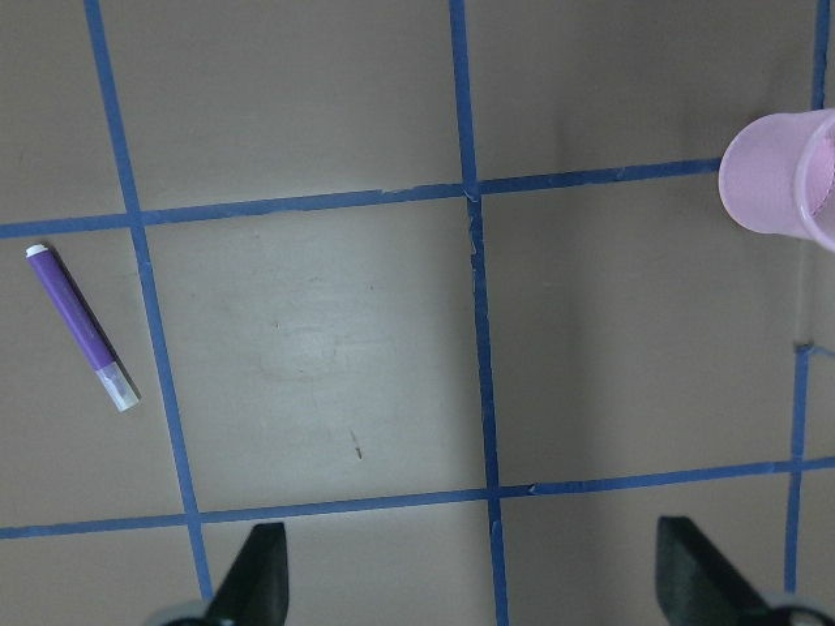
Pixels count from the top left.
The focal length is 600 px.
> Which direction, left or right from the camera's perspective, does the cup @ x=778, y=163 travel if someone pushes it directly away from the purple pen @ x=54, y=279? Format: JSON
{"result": "right"}
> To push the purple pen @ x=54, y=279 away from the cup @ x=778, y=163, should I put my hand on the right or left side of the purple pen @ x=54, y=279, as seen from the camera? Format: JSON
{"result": "right"}
